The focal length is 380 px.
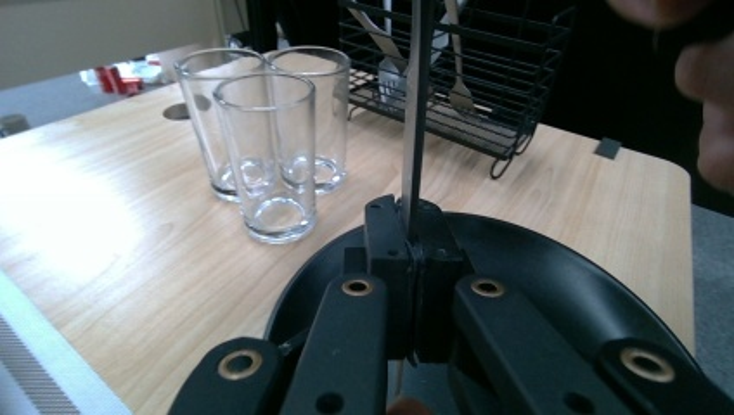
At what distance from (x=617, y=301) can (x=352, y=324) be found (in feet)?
0.707

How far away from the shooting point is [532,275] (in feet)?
0.802

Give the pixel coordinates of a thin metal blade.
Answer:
(416, 111)

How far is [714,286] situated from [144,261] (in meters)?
1.547

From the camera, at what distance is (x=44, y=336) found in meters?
0.217

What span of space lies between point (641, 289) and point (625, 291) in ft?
0.229

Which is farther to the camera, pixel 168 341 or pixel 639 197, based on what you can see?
pixel 639 197

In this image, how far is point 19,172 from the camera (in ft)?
1.115

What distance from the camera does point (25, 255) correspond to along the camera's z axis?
26.4 cm

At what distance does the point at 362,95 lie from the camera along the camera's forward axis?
17.06 inches

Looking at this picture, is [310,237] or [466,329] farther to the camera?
[310,237]

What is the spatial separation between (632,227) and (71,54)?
1.737 m

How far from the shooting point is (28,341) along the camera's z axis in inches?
8.44

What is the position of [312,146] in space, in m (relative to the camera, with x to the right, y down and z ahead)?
(-0.036, -0.041, 0.253)

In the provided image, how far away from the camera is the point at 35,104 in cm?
185.6

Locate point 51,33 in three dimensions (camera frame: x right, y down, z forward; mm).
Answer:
(-1069, -590, 1265)

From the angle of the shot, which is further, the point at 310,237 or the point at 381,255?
the point at 310,237

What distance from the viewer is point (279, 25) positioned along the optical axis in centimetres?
153.7
